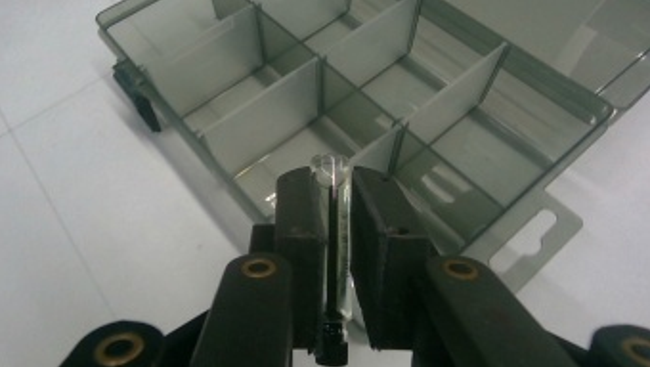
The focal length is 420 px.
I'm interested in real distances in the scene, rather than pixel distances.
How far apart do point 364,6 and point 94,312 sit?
219 millimetres

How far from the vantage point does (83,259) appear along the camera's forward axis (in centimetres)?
18.0

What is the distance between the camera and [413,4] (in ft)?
0.66

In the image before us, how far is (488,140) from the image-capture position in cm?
20.6

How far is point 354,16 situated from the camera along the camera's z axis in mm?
249

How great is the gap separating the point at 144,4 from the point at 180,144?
7.4 cm

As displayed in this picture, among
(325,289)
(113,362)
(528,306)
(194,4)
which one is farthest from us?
(194,4)

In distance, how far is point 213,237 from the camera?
0.18 meters

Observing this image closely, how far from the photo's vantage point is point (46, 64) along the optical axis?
0.777 feet

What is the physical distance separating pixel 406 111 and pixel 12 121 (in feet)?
0.70

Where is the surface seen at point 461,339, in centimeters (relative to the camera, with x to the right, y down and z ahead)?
(1.8, 2.1, 5.7)

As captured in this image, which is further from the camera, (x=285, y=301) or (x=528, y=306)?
(x=528, y=306)

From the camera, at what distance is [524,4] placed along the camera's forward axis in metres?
0.25

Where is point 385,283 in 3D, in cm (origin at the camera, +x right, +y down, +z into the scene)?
(1.0, 1.8, 7.4)

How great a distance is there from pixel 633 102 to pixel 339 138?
0.15 meters

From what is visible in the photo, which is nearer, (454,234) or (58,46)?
(454,234)

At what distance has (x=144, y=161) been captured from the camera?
0.20 m

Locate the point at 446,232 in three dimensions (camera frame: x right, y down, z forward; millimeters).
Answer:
(51, 21, 182)

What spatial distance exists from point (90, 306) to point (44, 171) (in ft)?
0.26

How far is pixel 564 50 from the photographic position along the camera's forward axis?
0.23 m

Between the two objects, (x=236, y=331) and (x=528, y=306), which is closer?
(x=236, y=331)

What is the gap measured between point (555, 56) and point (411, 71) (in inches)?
3.05

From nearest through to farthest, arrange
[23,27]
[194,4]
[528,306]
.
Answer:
[528,306]
[194,4]
[23,27]
